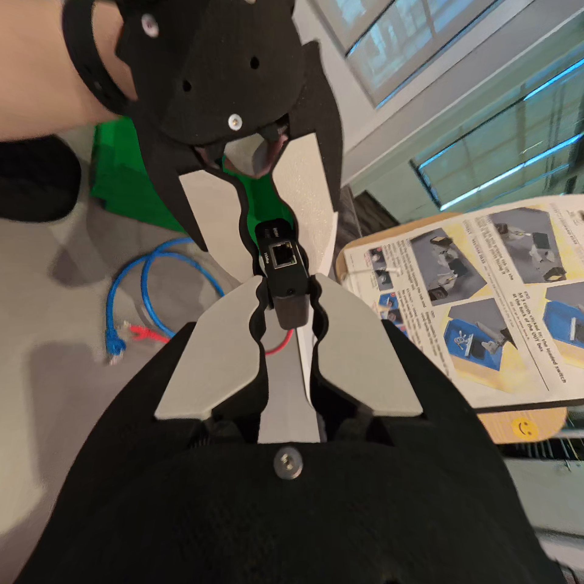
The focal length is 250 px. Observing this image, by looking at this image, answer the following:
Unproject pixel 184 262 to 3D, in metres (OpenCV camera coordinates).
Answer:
(-0.165, -0.045, 0.375)

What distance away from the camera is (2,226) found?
0.800 ft

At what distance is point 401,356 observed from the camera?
0.079m

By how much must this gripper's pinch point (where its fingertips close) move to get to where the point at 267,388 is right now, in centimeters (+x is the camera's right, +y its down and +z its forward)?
(-0.7, 3.8, -6.6)

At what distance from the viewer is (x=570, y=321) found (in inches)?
12.66

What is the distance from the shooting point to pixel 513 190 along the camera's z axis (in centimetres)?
482.5

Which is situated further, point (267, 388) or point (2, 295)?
point (2, 295)

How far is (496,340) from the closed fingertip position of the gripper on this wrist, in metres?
0.352

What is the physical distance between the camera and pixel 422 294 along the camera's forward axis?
39.3 cm

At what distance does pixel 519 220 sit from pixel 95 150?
1.955ft

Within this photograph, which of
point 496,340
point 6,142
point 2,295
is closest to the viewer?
point 2,295

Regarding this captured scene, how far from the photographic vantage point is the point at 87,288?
10.90 inches

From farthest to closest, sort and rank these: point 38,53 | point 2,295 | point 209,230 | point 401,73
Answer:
point 401,73
point 2,295
point 38,53
point 209,230

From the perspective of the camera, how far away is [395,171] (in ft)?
12.630

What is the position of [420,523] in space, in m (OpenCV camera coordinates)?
(0.022, 0.040, 0.042)

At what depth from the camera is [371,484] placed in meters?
0.047

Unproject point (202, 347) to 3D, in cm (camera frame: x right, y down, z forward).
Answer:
(-3.0, 1.9, 8.3)

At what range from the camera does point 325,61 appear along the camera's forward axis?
2.388m

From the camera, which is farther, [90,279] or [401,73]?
[401,73]

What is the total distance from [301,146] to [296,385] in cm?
41.5

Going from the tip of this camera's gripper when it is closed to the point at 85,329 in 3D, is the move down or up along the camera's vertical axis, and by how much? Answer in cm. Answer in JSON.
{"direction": "down", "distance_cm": 4.7}

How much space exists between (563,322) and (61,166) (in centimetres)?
65.1

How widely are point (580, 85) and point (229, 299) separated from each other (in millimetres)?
5368

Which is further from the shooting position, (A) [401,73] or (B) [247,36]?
(A) [401,73]

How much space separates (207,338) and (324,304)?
4.8 cm

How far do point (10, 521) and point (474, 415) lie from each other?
1.068 feet

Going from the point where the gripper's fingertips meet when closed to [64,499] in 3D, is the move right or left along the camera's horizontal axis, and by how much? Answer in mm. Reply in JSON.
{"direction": "left", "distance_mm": 44}
